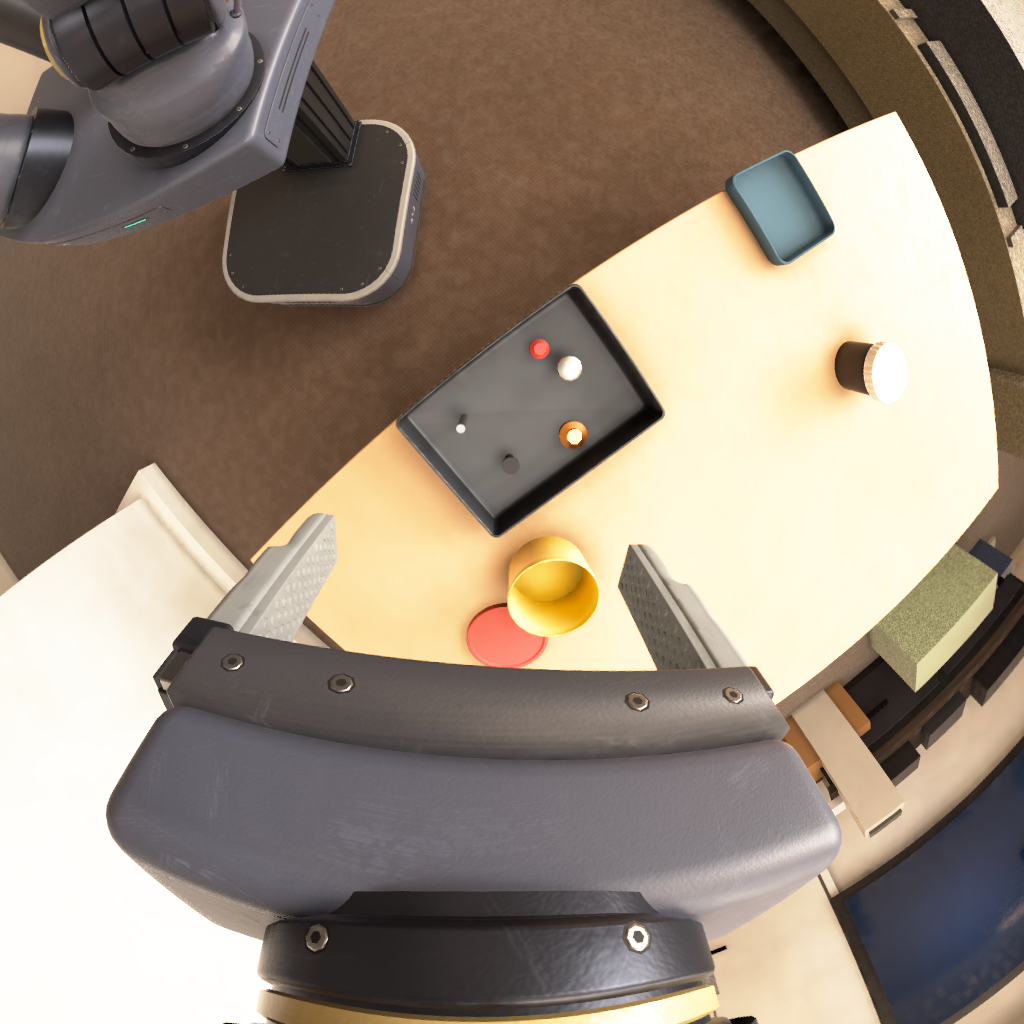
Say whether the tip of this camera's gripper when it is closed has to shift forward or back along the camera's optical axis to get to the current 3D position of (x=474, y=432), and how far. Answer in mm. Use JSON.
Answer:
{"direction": "forward", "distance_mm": 296}

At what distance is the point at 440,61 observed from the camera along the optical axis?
0.799 metres

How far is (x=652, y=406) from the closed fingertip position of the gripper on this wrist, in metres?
0.342

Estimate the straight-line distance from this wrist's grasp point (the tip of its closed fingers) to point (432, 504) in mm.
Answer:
338

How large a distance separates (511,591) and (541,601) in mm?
56

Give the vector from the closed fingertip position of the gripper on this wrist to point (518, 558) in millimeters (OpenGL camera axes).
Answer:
(19, -37, -330)

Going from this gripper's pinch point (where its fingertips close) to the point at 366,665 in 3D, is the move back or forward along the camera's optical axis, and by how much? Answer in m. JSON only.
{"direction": "back", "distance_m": 0.093}

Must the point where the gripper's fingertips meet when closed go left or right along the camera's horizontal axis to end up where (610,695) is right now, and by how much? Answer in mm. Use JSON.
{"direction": "right", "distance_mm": 29}

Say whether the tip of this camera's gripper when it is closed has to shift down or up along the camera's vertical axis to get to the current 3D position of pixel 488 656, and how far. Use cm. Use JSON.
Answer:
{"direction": "down", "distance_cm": 18.0}

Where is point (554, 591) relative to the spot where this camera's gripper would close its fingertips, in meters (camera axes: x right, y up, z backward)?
(0.065, -0.084, -0.378)

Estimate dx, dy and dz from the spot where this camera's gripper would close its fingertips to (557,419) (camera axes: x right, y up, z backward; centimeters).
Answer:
(6.0, 11.4, -29.5)

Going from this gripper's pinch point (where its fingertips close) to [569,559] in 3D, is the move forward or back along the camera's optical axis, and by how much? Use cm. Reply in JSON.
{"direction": "forward", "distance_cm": 28.9}

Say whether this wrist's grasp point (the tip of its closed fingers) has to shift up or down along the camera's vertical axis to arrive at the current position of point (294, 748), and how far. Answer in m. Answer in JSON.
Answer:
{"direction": "down", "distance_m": 0.018}

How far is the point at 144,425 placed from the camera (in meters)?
1.162

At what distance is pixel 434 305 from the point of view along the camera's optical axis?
3.662 ft

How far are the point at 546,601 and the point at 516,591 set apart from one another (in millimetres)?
43

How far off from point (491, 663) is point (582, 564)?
8.58 inches

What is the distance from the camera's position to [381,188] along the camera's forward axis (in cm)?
77.4

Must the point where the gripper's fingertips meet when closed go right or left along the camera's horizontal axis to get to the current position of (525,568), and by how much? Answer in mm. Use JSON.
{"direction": "right", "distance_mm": 25}

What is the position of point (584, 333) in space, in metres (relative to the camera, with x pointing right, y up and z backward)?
(0.075, 0.185, -0.424)
